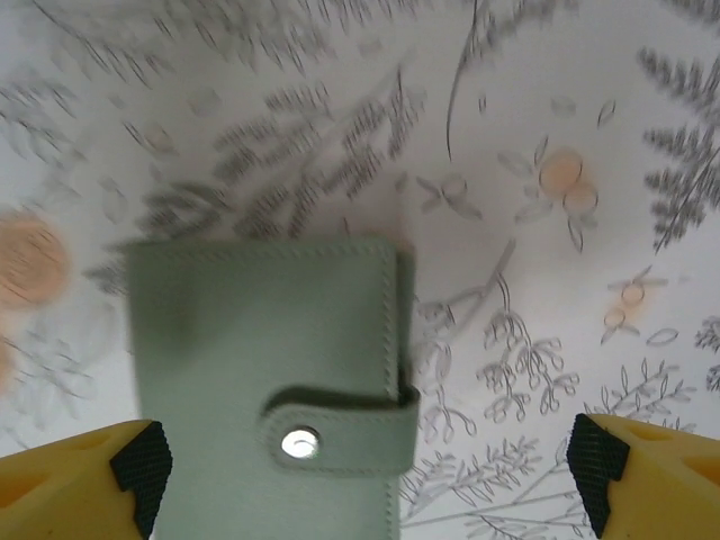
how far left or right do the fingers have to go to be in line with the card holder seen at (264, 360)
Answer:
Left: 0.028 meters.
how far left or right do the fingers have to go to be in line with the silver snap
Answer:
Left: 0.019 meters.
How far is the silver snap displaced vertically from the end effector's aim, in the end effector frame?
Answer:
Down: 0.025 meters.
